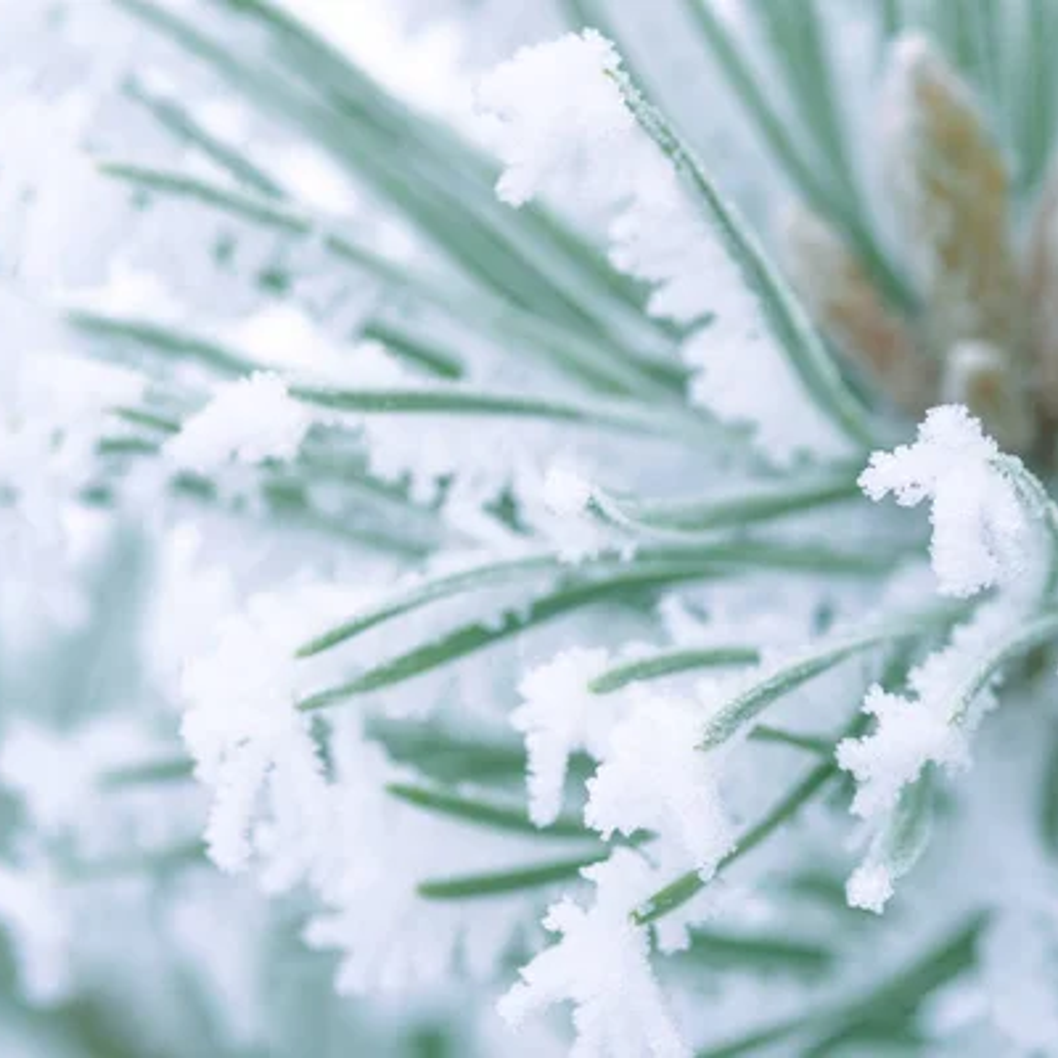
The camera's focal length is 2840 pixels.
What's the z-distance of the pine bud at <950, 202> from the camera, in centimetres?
15.7 centimetres
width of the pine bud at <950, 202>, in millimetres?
6 millimetres
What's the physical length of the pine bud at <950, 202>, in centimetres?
1.8 centimetres
